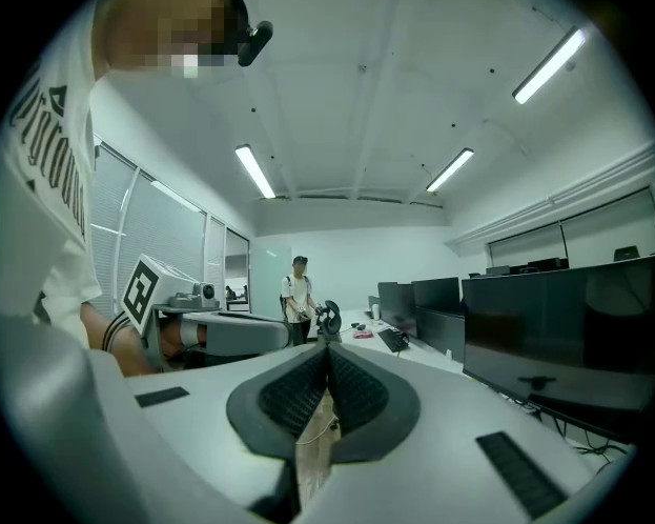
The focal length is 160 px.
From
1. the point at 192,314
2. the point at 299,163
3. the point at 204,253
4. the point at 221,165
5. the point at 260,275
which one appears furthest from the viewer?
the point at 260,275

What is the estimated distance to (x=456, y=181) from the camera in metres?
3.02

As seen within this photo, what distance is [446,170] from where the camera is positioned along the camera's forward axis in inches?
80.42

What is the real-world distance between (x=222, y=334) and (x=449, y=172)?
326.4 centimetres

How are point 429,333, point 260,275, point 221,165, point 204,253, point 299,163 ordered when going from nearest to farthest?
point 429,333
point 204,253
point 221,165
point 299,163
point 260,275

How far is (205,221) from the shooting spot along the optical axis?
75.49 inches

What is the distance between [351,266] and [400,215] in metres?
1.95

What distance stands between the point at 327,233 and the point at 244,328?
11.936ft

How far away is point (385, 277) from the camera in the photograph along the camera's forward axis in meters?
3.47

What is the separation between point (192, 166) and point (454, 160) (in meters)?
3.81

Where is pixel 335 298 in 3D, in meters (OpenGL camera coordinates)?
(0.181, -0.782, -3.342)

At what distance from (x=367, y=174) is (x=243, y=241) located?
3099 mm

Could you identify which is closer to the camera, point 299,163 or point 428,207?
point 299,163

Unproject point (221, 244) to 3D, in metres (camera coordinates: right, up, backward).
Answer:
(-1.723, 0.285, -2.285)

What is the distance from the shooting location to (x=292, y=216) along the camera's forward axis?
3.79 metres

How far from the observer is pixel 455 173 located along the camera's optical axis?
276.4 cm

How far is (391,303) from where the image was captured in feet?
4.13

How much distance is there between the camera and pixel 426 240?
3701mm

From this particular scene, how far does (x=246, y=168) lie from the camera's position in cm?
185.6

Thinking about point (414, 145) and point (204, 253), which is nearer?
point (204, 253)

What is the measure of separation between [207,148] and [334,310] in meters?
2.90

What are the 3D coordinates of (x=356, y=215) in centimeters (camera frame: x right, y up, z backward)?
(73.5, 117.1, -383.1)

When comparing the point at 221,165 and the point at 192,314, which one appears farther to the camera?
the point at 221,165
